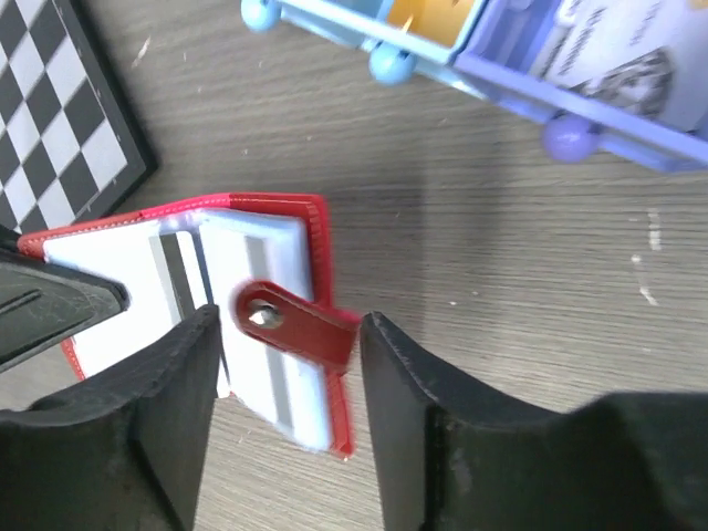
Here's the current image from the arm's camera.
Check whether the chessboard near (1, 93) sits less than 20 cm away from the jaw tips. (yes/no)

no

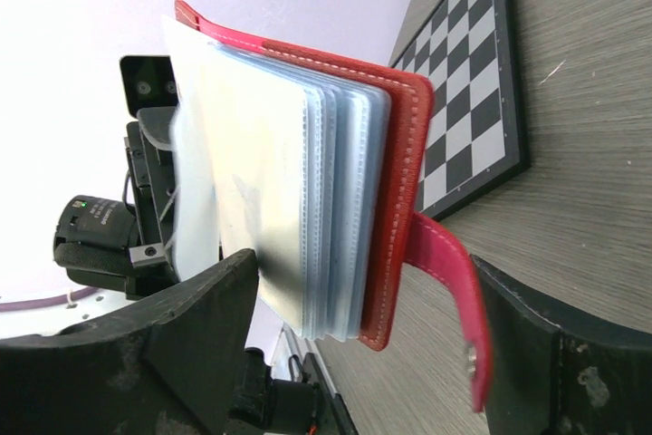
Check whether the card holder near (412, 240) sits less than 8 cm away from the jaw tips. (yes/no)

yes

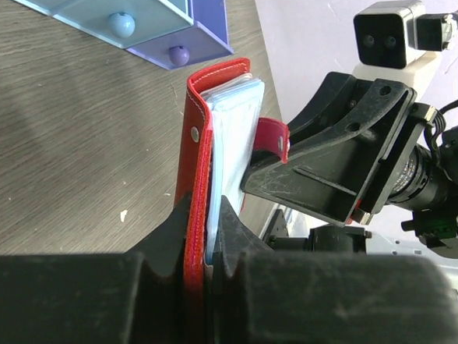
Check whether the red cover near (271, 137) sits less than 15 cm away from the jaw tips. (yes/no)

yes

